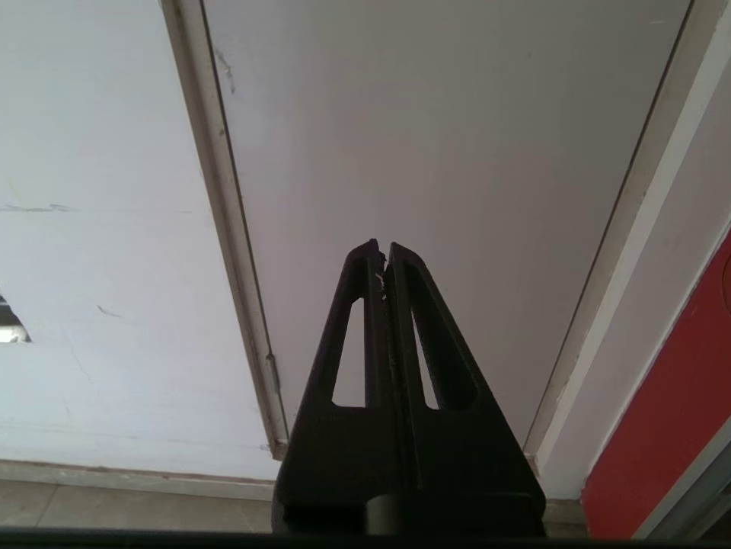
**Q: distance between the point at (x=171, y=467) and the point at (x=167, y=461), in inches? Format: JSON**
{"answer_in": 0.9}

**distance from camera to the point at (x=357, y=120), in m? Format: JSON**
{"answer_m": 0.599}

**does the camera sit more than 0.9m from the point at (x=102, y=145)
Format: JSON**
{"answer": false}

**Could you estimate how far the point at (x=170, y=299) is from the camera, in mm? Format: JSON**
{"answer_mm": 759}

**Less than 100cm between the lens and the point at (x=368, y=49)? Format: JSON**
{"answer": true}

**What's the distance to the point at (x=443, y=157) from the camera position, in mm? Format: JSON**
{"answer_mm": 624}

